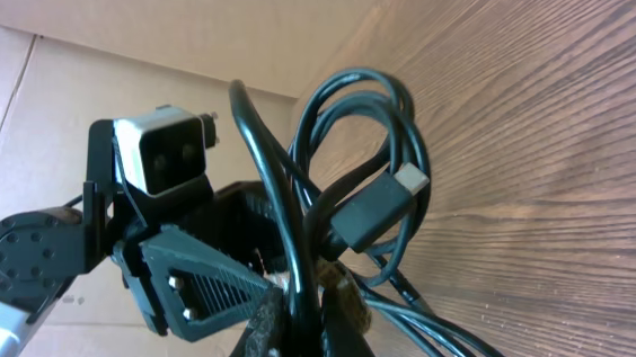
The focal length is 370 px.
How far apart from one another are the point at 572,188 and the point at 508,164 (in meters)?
0.060

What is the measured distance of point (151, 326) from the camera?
0.218 metres

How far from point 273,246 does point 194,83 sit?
850 millimetres

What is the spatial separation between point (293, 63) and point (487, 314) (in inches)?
25.95

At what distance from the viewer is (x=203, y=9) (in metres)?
0.664

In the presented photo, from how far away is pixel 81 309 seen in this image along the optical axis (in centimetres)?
79.1

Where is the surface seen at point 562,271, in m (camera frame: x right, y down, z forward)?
(0.169, 0.065, 0.254)

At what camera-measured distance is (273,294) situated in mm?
83

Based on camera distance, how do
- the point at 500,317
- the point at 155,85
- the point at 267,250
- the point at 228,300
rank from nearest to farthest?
the point at 228,300 → the point at 267,250 → the point at 500,317 → the point at 155,85

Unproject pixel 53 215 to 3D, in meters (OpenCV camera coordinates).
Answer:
(-0.187, 0.026, 0.256)

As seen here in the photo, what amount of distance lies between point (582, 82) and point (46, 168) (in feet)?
3.240

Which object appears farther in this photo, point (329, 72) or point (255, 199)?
point (329, 72)

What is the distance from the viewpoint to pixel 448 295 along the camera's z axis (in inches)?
13.94

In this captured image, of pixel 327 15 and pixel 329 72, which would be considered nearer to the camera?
pixel 327 15

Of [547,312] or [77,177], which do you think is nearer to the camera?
[547,312]

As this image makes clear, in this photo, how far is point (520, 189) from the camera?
295 millimetres

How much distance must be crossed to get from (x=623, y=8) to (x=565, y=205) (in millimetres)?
136

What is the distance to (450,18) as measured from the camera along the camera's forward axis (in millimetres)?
413

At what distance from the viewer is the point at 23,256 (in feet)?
0.799

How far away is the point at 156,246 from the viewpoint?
192mm

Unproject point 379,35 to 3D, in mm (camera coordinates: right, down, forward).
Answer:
(99, -230, 583)

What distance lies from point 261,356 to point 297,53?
773 millimetres

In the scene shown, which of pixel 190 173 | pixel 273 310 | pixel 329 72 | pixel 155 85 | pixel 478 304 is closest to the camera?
pixel 273 310
